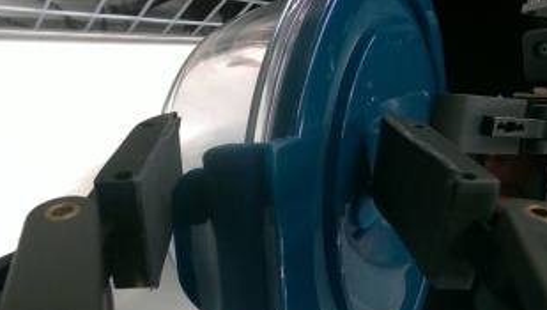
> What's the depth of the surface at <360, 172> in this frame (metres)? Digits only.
0.116
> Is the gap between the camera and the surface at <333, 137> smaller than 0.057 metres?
No.
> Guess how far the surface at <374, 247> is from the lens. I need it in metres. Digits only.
0.138
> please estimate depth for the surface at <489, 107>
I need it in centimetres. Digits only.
16.7
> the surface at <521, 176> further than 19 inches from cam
No.
